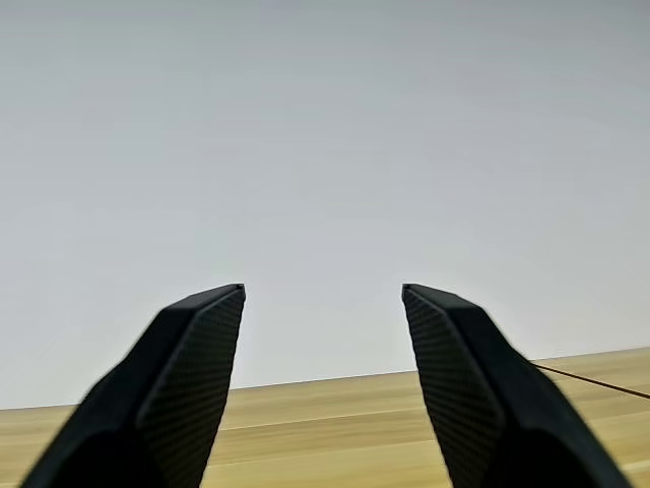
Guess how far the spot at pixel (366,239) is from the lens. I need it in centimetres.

Roughly 69.3 cm

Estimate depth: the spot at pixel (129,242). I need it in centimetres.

Roughly 67.5 cm

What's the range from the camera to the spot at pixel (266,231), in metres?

Roughly 0.683 m

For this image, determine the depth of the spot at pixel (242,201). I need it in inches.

Roughly 26.6 in

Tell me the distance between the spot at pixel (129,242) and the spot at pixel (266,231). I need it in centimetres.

Roughly 29.8 cm

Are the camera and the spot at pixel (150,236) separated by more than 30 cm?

Yes

